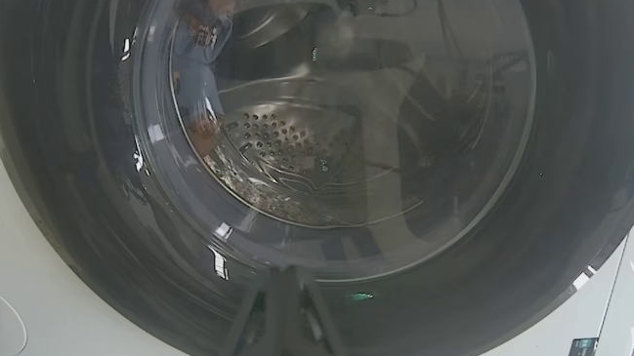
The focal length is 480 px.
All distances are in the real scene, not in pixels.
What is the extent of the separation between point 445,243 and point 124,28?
316 mm

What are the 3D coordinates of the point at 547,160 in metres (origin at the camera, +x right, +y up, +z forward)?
(0.181, 0.013, 0.384)

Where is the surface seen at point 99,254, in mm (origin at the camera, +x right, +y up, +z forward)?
(-190, -66, 402)

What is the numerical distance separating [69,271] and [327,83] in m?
0.305

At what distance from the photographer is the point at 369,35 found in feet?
1.301

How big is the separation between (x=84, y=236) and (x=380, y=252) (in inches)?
10.32

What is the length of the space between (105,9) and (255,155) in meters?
0.166

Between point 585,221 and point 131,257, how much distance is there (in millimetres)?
375

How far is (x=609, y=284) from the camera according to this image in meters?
0.467

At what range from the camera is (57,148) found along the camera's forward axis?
375 mm

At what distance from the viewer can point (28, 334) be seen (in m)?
0.481

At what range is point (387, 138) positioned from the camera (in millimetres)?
419

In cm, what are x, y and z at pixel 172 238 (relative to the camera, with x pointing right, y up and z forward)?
(-13.2, -5.6, 42.6)

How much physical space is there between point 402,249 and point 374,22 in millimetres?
195

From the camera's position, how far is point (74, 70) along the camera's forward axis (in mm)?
362

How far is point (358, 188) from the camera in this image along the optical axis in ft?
1.430

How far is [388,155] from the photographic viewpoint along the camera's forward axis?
0.423m

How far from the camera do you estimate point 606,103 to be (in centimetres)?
36.0
